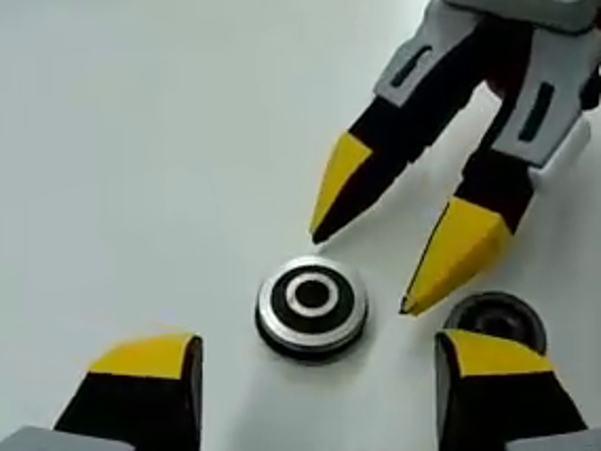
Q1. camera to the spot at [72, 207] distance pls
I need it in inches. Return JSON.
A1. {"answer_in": 8.9}

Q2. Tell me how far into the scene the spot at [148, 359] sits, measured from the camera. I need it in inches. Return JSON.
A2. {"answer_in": 4.0}

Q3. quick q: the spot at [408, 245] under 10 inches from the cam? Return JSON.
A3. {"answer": true}

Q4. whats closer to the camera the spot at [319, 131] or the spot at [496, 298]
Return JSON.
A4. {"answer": "spot at [496, 298]"}

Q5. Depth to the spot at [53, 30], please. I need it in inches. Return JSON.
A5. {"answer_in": 15.6}

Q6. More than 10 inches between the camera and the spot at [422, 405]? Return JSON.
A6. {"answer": false}

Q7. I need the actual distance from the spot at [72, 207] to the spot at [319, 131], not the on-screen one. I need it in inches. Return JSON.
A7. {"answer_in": 6.0}

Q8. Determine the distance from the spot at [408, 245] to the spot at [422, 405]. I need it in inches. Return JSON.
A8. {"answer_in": 3.1}

